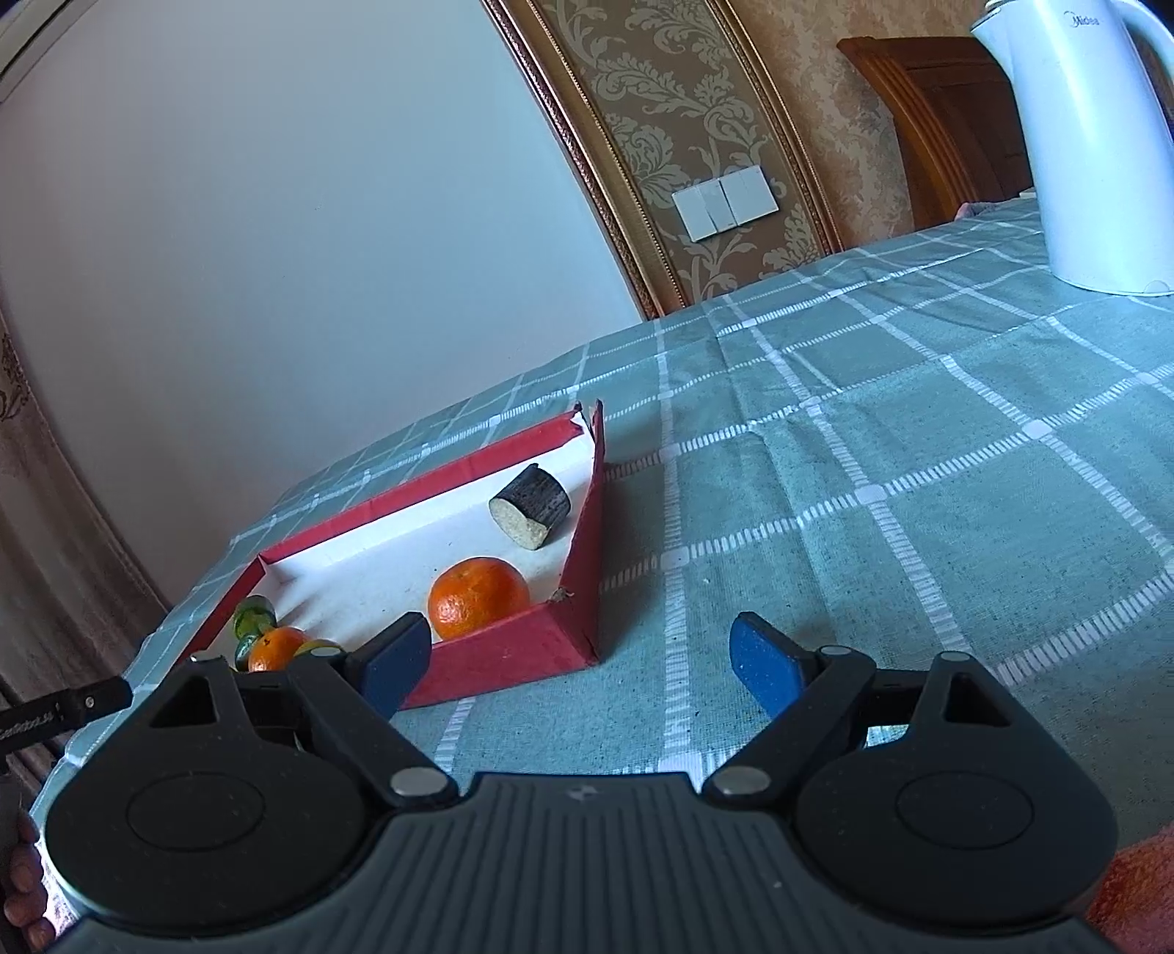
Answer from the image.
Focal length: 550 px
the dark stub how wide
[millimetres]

41 millimetres

